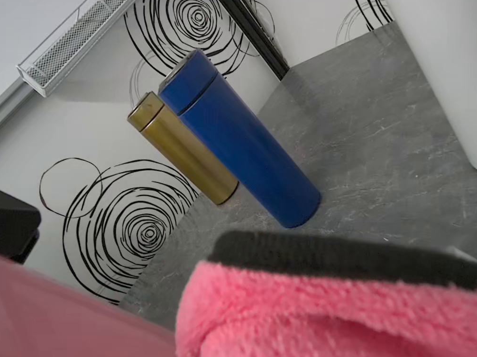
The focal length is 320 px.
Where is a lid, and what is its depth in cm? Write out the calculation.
Pixel: (187, 82)
Edges: (165, 102), (208, 59)
Size in pixels = sqrt((208 - 165)^2 + (102 - 59)^2) = 61 px
Actual size ≈ 5.9 cm
Depth = focal length * actual size / size in pixels = 320 * 5.9 / 61 = 31.0 cm
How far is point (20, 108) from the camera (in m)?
0.62
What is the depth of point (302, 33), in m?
0.78
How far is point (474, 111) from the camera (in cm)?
22.5
